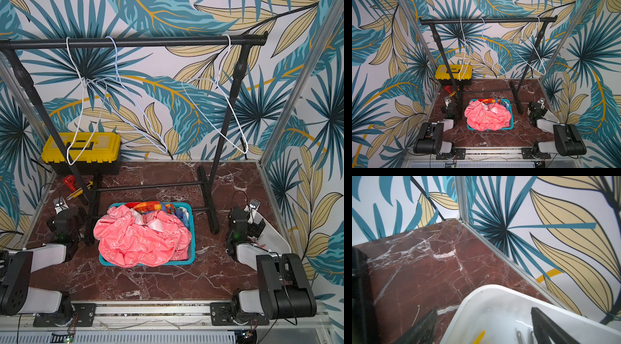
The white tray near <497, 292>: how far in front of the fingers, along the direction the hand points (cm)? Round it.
5
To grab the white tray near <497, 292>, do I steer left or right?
right
